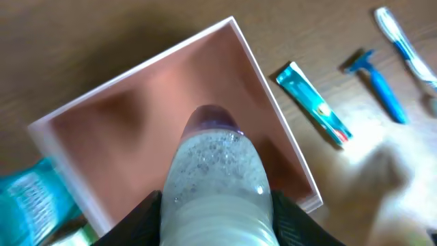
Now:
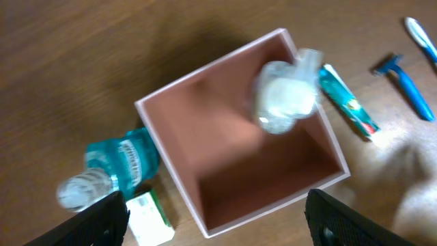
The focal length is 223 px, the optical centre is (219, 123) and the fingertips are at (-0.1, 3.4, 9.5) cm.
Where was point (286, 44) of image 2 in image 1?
[239, 36]
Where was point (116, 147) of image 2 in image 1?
[5, 192]
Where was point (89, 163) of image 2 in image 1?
out of view
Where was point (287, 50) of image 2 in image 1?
[241, 46]
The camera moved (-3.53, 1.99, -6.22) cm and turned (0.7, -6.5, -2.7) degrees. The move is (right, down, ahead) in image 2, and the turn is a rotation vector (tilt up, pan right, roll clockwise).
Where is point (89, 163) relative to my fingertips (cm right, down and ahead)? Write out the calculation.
Match in image 1: out of view, so can't triangulate
Depth ≈ 23.0 cm
Right of the camera ≈ -13.6 cm
Down from the camera ≈ 4.2 cm
From the fingertips = (right, down, depth) − fingertips = (-13.6, 4.2, 23.0) − (-0.1, 3.4, 9.5) = (-13.5, 0.8, 13.5) cm
Is that point where the fingertips would close? no
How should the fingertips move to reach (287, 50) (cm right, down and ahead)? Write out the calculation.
Match in image 1: (241, 46)
Lens distortion: small
Corrected for the turn = (241, 46) rotated by (-0.7, 6.5, 2.7) degrees = (270, 49)
Parallax in x = 270 − 287 = -17 px
Pixels from centre = 270 − 219 = 51 px
Depth = (focal length × move right − pixels from centre × move ahead) ÷ parallax = (223 × (-3.53) − 51 × (-6.22)) ÷ (-17) = (-787.19 − (-317.22)) ÷ (-17) = -469.97 ÷ (-17) = 27.6 cm
Right of the camera = (x − centre x) × depth ÷ focal length = (287 − 219) × 27.6 ÷ 223 = 8.4 cm
Down from the camera = (y − centre y) × depth ÷ focal length = (50 − 123) × 27.6 ÷ 223 = -9.0 cm
From the fingertips = (right, down, depth) − fingertips = (8.4, -9.0, 27.6) − (-0.1, 3.4, 9.5) = (8.5, -12.4, 18.1) cm
Is that point where the fingertips would close? no
